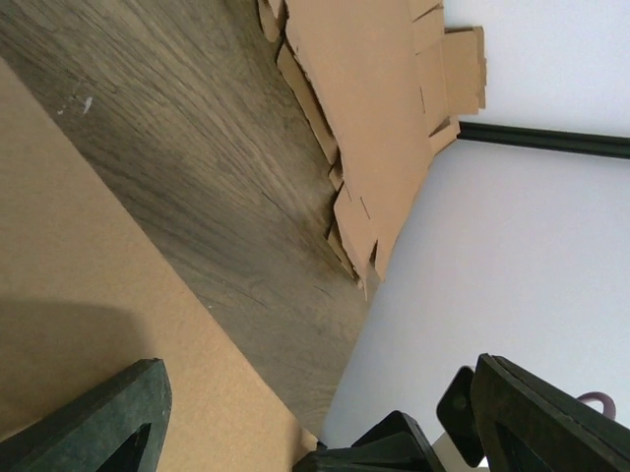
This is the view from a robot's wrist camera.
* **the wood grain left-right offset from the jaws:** 10.5 cm left
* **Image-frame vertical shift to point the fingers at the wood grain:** Up
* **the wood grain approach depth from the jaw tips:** 25.4 cm
